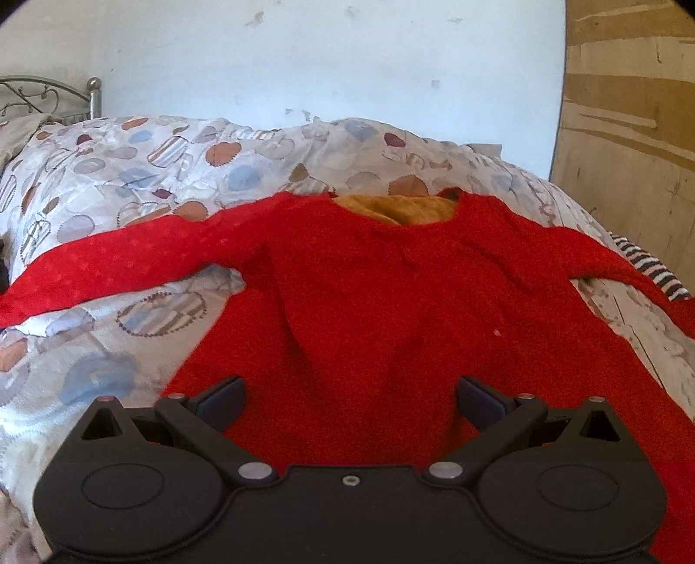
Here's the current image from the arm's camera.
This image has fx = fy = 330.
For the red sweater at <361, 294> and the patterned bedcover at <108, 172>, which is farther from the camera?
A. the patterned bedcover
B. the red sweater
A
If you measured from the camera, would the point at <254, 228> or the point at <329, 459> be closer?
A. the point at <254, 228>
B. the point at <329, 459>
B
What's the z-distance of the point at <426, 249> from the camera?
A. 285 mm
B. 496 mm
A
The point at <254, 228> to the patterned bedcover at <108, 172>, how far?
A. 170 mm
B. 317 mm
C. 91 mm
B
